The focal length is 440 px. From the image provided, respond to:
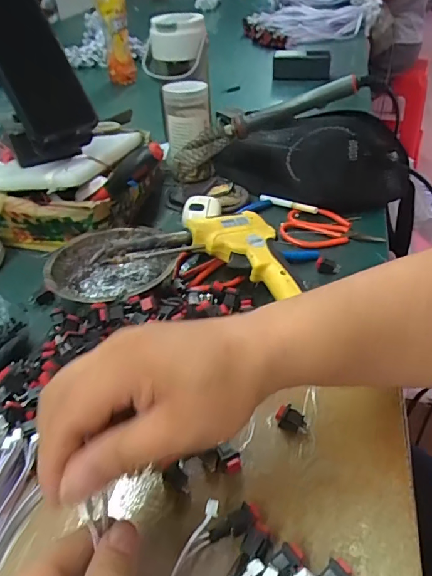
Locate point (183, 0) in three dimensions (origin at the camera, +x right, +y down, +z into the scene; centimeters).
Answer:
(-13.6, -119.3, 185.0)

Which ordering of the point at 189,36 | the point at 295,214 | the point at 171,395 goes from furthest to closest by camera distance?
the point at 189,36 > the point at 295,214 > the point at 171,395

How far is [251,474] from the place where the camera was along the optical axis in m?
0.29

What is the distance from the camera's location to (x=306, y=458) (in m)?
0.30

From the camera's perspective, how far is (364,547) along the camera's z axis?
0.840 feet

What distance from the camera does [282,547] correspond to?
0.801 ft

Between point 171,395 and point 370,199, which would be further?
point 370,199

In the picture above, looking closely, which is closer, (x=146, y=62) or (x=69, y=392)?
(x=69, y=392)

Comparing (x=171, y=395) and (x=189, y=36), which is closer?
(x=171, y=395)

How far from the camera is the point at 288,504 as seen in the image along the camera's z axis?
277mm

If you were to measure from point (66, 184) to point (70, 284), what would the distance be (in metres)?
0.11

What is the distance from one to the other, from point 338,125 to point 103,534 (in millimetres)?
521

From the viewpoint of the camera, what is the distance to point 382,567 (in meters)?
0.25

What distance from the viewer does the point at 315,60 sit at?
3.140 ft

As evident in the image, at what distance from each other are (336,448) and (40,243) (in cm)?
38.7

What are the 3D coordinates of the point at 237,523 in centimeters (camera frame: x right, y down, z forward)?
(1.3, 14.2, 25.8)

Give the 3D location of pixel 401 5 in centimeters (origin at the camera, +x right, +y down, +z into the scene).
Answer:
(65.7, -100.0, 157.1)

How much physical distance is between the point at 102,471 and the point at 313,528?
14.5 centimetres

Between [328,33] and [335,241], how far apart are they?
1.05m

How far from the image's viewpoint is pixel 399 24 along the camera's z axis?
1.68 m

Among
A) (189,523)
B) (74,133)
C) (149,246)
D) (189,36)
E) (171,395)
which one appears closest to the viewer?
(171,395)

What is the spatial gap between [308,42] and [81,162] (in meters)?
1.04

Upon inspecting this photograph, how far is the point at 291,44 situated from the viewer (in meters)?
1.21
